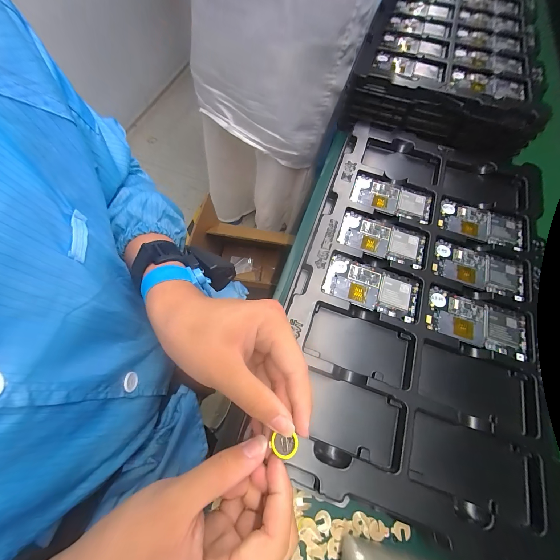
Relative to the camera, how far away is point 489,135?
1.452 ft

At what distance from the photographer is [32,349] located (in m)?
0.173

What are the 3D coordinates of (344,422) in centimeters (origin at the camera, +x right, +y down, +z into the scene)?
(7.5, 16.6, 29.7)

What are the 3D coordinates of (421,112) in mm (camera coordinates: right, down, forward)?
(257, -304, 461)

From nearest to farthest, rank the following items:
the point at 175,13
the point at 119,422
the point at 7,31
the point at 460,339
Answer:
1. the point at 7,31
2. the point at 119,422
3. the point at 460,339
4. the point at 175,13

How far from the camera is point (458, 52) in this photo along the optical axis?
0.500 metres

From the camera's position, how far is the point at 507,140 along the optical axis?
44.2cm

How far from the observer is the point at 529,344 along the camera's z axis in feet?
1.064

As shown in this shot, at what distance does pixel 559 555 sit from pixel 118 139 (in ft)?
2.009

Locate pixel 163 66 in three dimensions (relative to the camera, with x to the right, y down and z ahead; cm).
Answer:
(-48.9, -89.5, 106.6)

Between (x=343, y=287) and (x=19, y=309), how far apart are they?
316 millimetres

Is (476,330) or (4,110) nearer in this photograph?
(4,110)

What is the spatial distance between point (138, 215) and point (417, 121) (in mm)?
507

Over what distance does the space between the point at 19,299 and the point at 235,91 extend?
2.066 ft

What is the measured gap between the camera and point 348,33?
1.780 ft

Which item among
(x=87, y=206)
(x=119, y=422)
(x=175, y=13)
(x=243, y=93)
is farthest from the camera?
(x=175, y=13)

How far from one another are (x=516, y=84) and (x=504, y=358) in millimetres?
493

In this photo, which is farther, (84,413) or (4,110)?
(84,413)

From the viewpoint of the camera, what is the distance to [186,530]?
151mm

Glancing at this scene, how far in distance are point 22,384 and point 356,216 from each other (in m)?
0.411

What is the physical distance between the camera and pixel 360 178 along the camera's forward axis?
43.4 centimetres

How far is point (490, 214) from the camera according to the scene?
1.345ft

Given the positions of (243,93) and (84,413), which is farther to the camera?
(243,93)
